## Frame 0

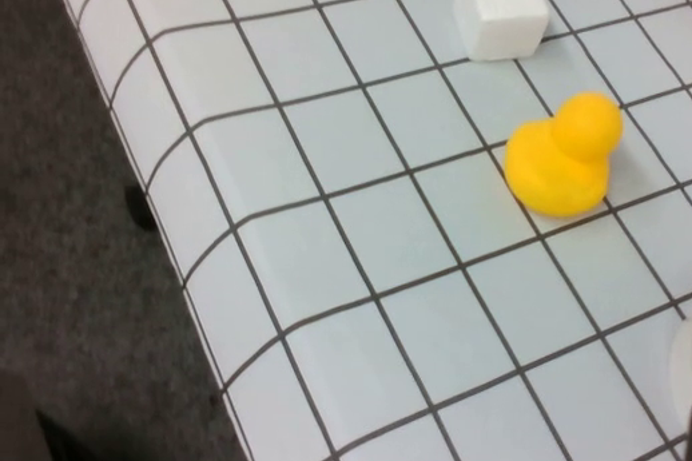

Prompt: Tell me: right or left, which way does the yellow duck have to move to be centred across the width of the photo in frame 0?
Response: left

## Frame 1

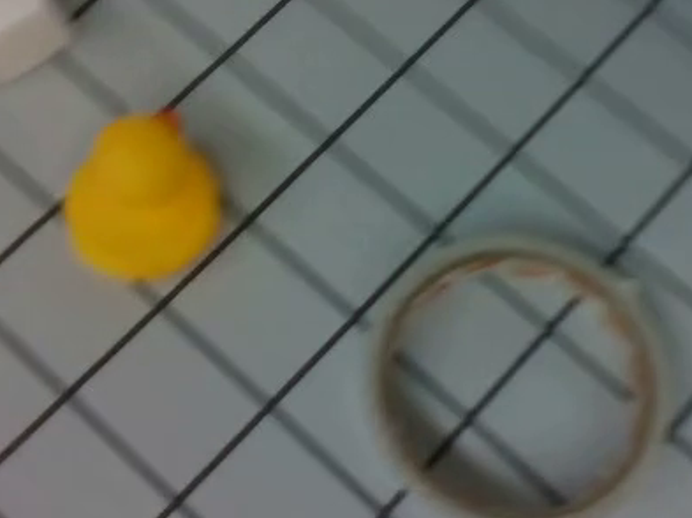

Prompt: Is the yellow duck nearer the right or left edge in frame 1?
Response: left

